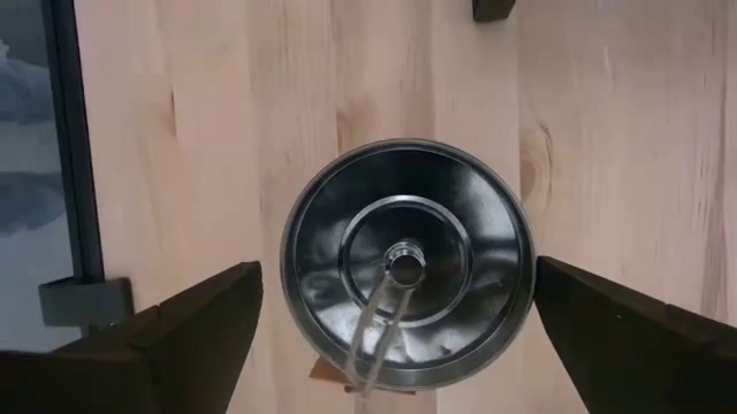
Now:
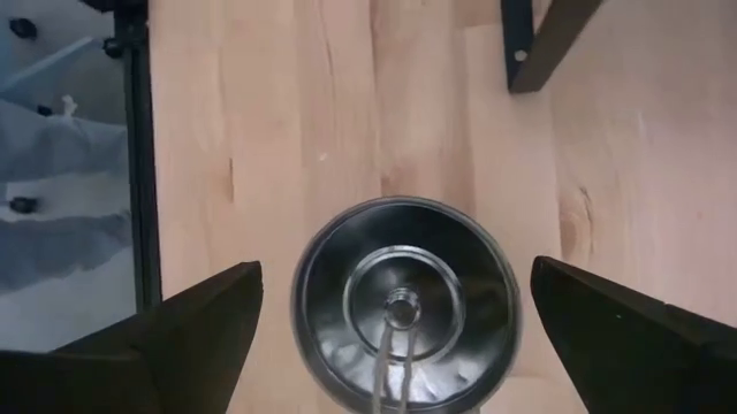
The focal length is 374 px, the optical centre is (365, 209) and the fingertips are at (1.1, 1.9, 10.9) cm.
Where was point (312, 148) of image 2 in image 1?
[262, 78]
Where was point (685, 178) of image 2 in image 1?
[645, 119]
